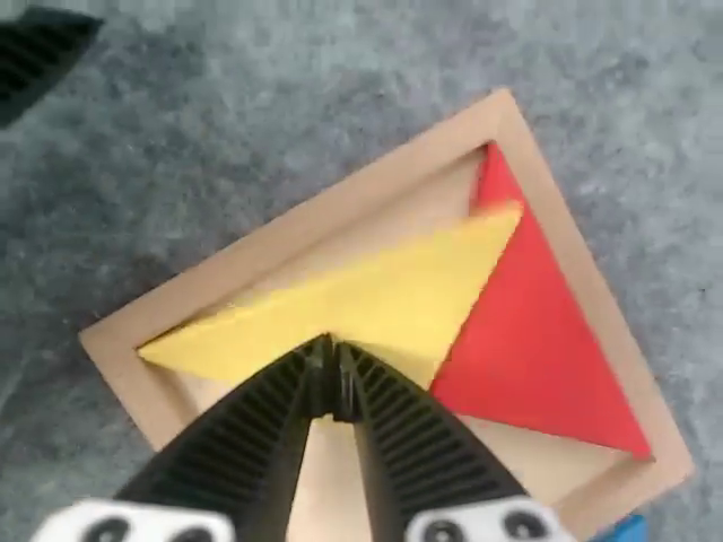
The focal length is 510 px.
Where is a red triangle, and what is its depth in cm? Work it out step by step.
Location: (525, 366)
Opposite edges: (443, 363), (573, 299)
Size in pixels = √((573 − 443)² + (363 − 299)²) = 145 px
Physical size ≈ 3.8 cm
Depth = focal length × physical size / size in pixels = 510 × 3.8 / 145 = 13.4 cm
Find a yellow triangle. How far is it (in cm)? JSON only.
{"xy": [402, 302], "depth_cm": 13.2}
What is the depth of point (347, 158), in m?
0.135
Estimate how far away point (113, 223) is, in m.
0.128
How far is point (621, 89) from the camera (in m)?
0.144
